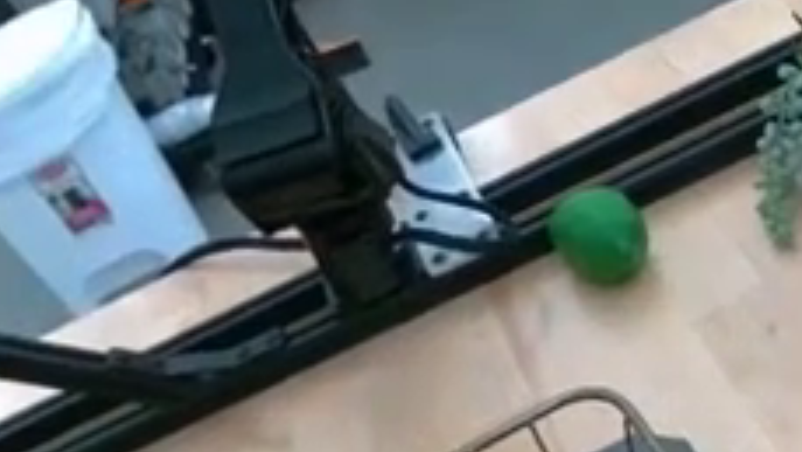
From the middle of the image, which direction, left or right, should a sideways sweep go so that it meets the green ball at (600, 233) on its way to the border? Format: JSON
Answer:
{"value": "right"}
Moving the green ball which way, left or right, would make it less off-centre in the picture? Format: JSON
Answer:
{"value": "left"}
